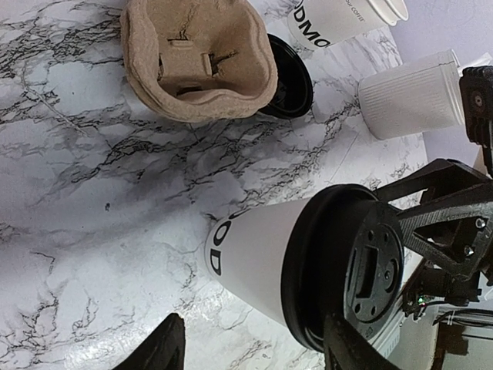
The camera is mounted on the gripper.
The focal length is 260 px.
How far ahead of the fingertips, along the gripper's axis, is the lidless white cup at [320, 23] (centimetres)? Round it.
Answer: 23 centimetres
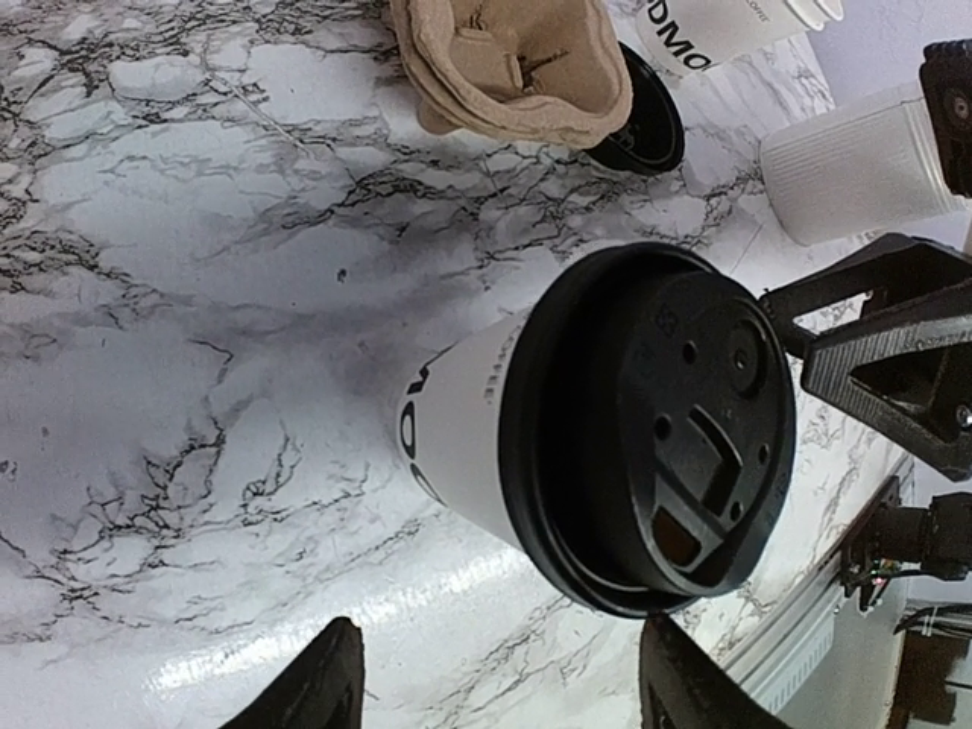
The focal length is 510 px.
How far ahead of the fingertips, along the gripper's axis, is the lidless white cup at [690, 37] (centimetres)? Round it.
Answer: 27 centimetres
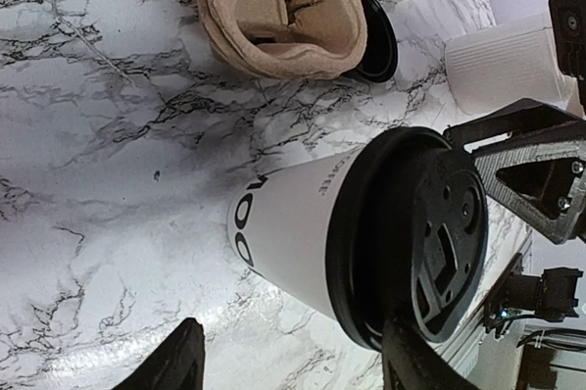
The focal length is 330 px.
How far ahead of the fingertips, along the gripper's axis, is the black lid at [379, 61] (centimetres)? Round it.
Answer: 21 centimetres
